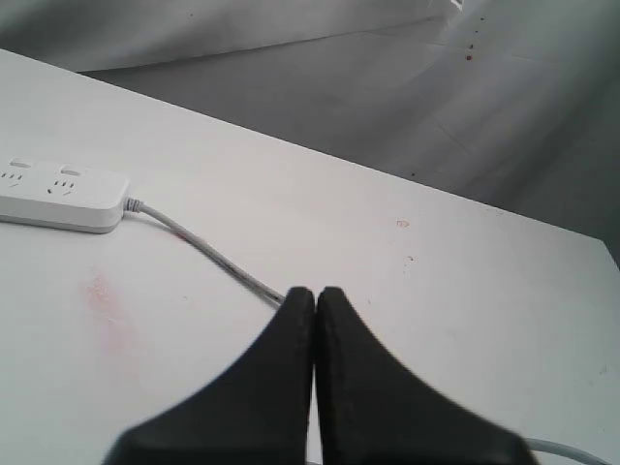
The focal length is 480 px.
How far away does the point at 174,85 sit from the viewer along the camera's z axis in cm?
96.4

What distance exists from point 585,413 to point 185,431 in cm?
43.0

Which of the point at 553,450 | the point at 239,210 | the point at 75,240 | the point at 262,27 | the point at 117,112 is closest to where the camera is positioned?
the point at 553,450

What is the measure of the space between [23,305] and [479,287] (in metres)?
0.411

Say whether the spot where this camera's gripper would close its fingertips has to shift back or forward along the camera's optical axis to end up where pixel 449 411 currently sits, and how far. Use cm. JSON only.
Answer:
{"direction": "back", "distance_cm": 5.6}

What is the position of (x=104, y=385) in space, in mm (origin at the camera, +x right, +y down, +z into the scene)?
(-130, 110, 305)

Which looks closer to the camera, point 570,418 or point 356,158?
point 570,418

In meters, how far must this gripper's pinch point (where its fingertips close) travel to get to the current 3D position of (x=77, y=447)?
0.222

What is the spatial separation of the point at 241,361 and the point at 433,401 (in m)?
0.032

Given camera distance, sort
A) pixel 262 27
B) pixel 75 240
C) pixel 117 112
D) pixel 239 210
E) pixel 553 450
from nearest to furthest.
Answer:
pixel 553 450, pixel 75 240, pixel 239 210, pixel 117 112, pixel 262 27

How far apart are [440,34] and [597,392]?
0.642m

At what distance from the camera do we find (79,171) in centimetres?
44.8

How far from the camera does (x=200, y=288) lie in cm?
39.9

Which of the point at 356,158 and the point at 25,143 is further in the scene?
the point at 356,158

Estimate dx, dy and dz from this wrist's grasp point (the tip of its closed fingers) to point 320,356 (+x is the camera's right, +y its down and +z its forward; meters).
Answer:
(0.001, -0.003, -0.020)

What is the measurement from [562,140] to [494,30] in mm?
247

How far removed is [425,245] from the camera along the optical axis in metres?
0.543

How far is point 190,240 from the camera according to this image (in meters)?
0.446

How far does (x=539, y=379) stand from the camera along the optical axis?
16.03 inches

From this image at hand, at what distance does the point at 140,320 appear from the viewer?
356 mm

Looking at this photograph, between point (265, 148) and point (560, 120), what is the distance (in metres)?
0.577

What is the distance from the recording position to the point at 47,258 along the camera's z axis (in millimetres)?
384

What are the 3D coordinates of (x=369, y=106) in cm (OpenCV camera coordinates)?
(11.7, -20.5, 93.1)

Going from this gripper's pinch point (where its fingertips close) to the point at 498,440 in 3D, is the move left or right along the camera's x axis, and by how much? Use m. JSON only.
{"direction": "right", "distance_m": 0.020}

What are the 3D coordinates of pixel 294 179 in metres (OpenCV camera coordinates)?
(-0.018, -0.040, 0.600)

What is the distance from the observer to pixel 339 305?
0.106 m

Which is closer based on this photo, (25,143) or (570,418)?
(570,418)
